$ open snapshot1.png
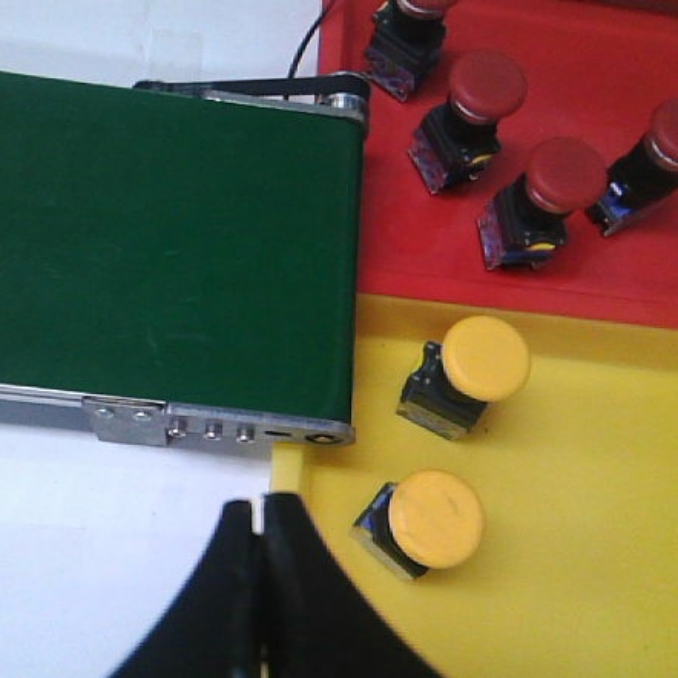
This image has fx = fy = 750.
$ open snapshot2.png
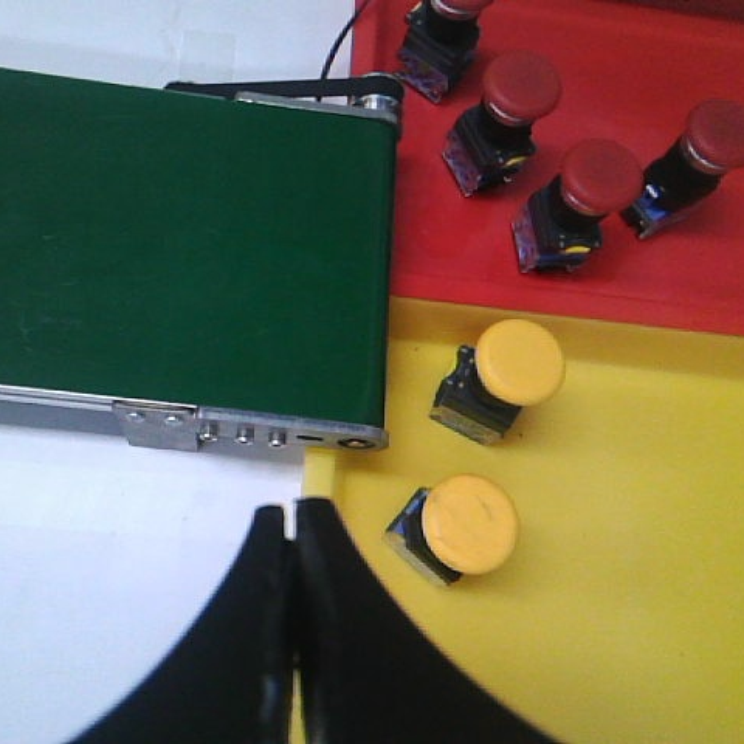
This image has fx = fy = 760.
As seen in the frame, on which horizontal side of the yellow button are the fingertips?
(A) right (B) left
(B) left
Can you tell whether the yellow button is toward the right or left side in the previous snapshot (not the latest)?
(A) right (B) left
(A) right
